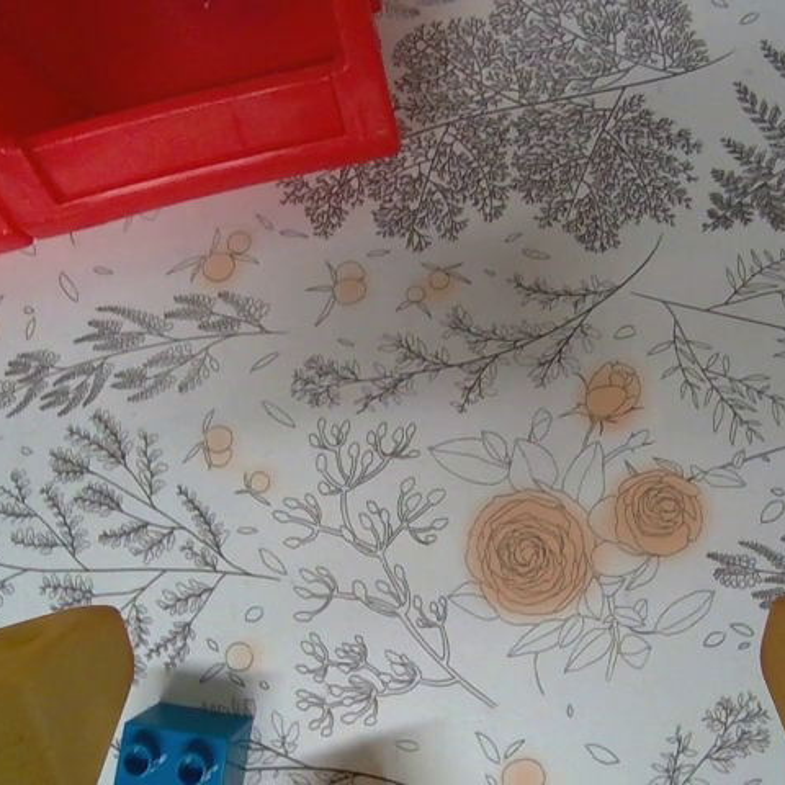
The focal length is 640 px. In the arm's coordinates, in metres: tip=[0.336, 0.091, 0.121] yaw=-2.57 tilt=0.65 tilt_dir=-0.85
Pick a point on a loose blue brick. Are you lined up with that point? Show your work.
Loose blue brick: at (183, 749)
Where the gripper would land, going straight down: (482, 575)
Gap right in the image ≈ -0.085 m
Gap up in the image ≈ -0.045 m
Image right, in the arm's axes = (cos(yaw), sin(yaw)) = (cos(-2.57), sin(-2.57)) = (-0.841, -0.541)
Image up, in the arm's axes = (-sin(yaw), cos(yaw)) = (0.541, -0.841)
Move = gap right · image right + gap up · image up = -0.085 · (-0.841, -0.541) + (-0.045) · (0.541, -0.841) = (0.047, 0.084) m
Target = tip + move = (0.336, 0.091) + (0.047, 0.084) = (0.383, 0.175) m
Length of the move = √(0.047² + 0.084²) = 0.096 m
Lined up (within 0.02 m)? 0.096 ≥ 0.02, so no
